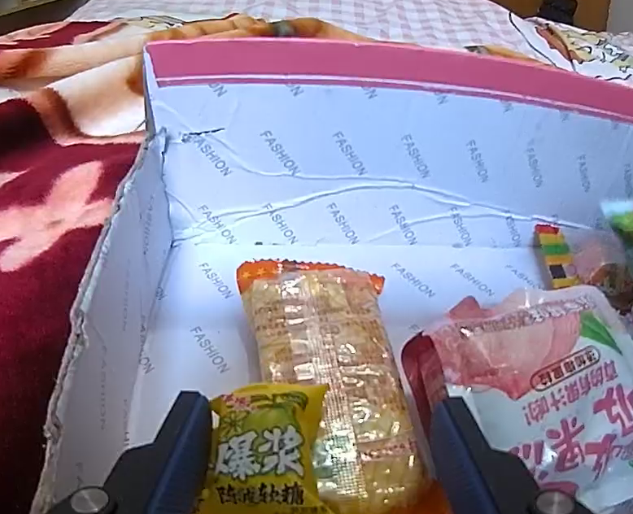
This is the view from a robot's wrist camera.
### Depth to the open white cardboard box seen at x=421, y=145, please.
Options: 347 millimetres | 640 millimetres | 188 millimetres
188 millimetres

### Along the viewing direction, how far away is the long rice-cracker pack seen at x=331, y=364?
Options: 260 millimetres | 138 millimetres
138 millimetres

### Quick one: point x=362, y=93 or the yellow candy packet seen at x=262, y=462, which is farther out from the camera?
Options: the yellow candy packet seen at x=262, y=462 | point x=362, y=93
point x=362, y=93

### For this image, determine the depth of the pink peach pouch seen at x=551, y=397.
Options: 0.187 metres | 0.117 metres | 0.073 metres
0.117 metres

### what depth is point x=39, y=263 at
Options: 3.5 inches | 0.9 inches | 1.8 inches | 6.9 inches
6.9 inches

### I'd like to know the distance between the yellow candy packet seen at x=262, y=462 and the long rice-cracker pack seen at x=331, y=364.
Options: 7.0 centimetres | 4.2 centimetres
4.2 centimetres

